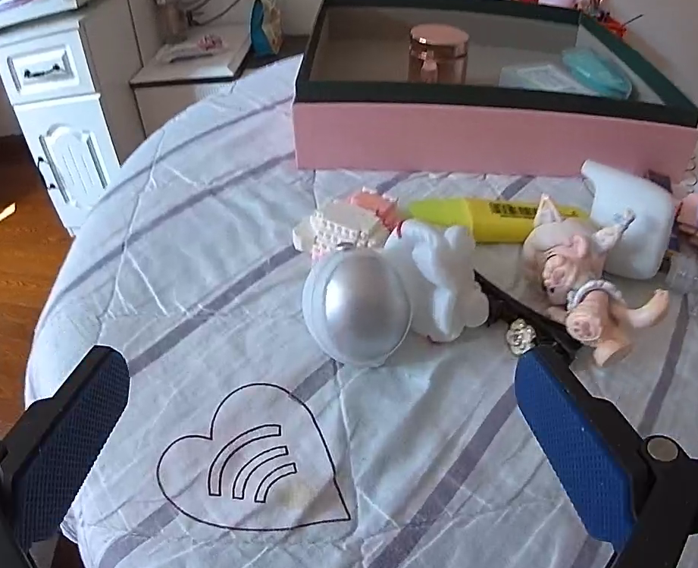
Hey, which is nearer the camera, the spot at [537, 183] or the spot at [661, 38]?
[A] the spot at [537, 183]
[B] the spot at [661, 38]
A
Quick one: depth of the spot at [213, 66]?
[A] 332.3 cm
[B] 106.9 cm
[C] 156.0 cm
[D] 227.7 cm
B
How much distance lies between the spot at [537, 183] and the spot at [68, 368], point to point?
[A] 13.4 cm
[B] 28.6 cm
B
So which is further, the spot at [57, 241] or the spot at [375, 64]?
[A] the spot at [375, 64]
[B] the spot at [57, 241]
B
How much distance separates the camera from the spot at [68, 368]?
[A] 18.3 cm
[B] 9.5 cm
A
How far apart are the spot at [375, 64] and the spot at [57, 241] in real space, point to point?
[A] 129.8 cm
[B] 61.3 cm
[C] 274.9 cm
A
